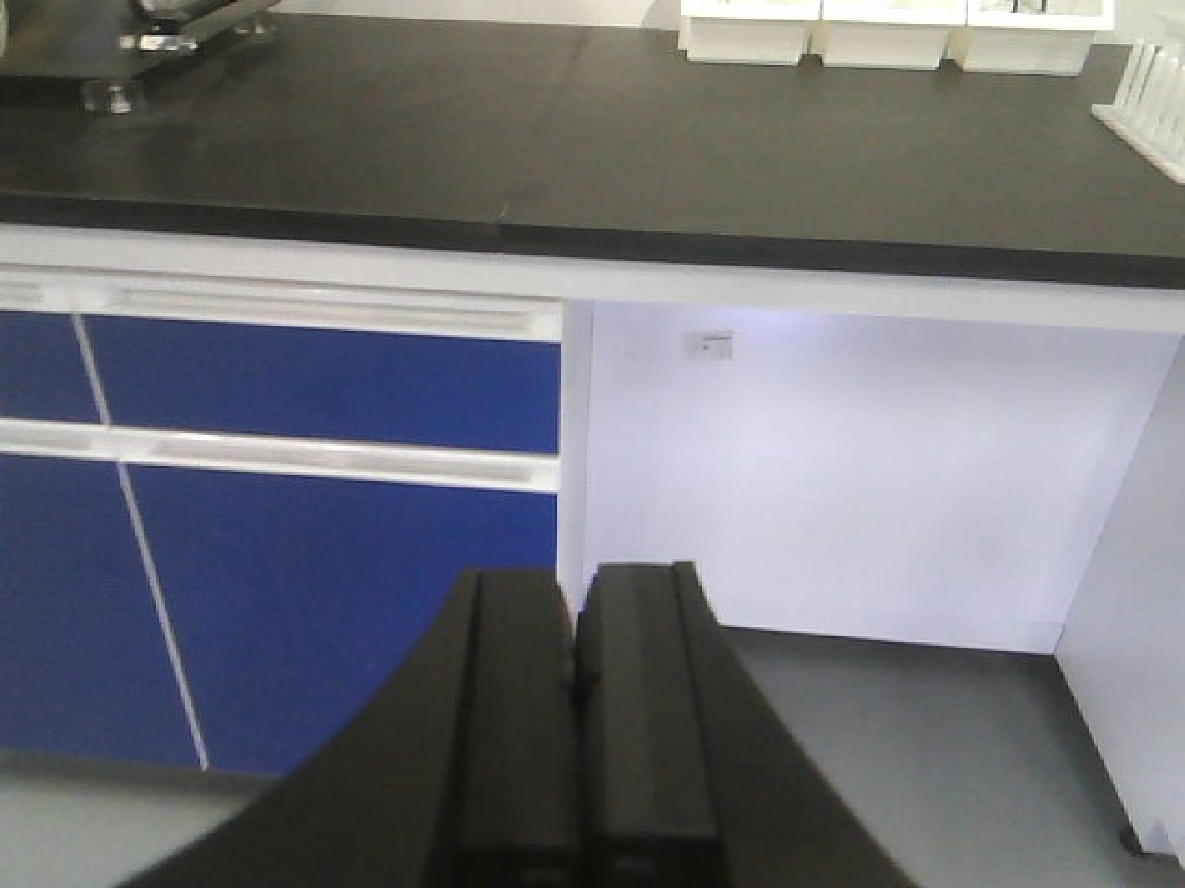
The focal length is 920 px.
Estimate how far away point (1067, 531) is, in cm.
113.2
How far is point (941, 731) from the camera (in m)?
1.145
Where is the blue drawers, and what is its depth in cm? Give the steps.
Location: (317, 380)
Edges: (99, 371), (556, 398)
Size in the image = √((556 - 99)² + (398 - 371)²) = 458 px
Physical size ≈ 38.2 cm
Depth = focal length × physical size / size in the image = 920 × 38.2 / 458 = 76.7 cm
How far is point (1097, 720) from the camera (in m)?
1.090
